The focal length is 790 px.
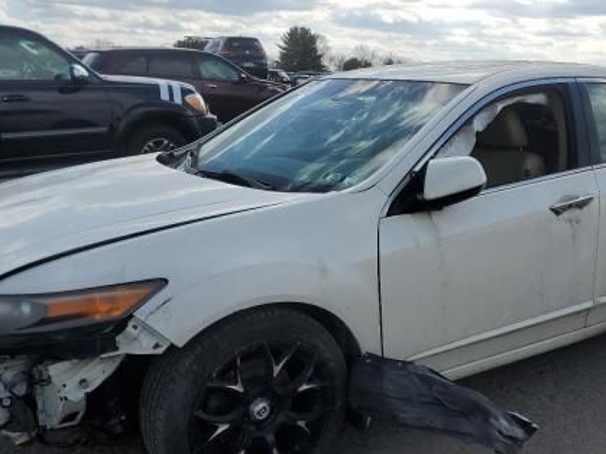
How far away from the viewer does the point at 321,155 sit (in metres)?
3.35

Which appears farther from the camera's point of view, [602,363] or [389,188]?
[602,363]

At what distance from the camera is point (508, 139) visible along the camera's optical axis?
11.6ft

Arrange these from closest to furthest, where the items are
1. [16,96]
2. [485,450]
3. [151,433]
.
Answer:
[151,433], [485,450], [16,96]

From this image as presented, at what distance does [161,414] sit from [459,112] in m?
1.71

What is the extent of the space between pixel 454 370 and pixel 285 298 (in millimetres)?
934

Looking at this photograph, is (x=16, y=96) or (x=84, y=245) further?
(x=16, y=96)

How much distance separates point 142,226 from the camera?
9.02 feet

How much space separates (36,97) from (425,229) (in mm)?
6067

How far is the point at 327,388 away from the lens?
2890mm

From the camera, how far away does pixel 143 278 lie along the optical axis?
2540 mm

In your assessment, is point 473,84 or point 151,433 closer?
point 151,433

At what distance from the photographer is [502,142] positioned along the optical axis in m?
3.51

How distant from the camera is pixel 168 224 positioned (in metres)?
2.75

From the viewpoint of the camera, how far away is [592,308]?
11.9ft

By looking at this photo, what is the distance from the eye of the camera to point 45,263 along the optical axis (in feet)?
8.44

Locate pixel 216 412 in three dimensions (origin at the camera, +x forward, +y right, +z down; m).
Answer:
(2.73, -0.30, 0.65)

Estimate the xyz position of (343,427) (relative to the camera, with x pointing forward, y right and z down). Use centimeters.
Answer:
(319, 17, 82)

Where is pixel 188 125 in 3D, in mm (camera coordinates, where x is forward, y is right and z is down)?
(8902, -1257, -1123)

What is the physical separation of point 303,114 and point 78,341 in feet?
5.74

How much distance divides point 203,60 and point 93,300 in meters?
11.7

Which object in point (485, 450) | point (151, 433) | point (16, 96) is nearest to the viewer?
point (151, 433)

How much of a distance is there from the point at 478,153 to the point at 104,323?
5.68 feet
